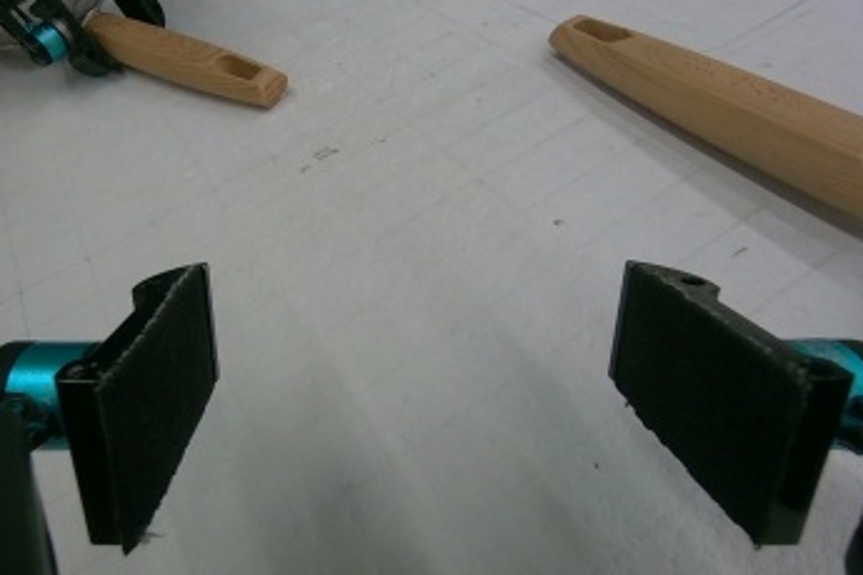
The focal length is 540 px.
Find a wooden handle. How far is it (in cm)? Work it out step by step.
Pixel: (819, 146)
Edge pixels: (712, 144), (744, 71)
Size in pixels = √((744 − 712)² + (144 − 71)²) = 80 px
True size ≈ 2.1 cm
Distance from the camera = focal length × true size / size in pixels = 540 × 2.1 / 80 = 14.2 cm
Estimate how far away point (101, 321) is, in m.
0.164
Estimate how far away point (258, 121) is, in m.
0.209
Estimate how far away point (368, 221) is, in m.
0.170
